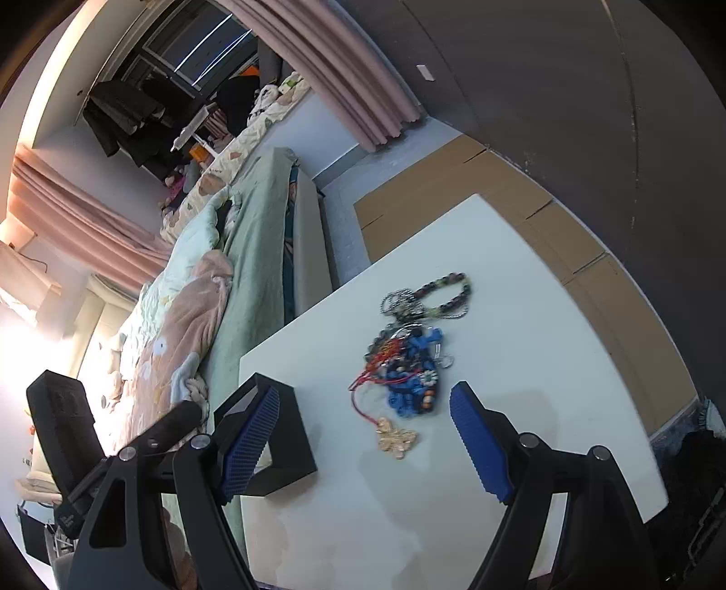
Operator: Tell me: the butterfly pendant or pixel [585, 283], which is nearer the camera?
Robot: butterfly pendant
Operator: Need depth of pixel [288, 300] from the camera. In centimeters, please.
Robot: 72.5
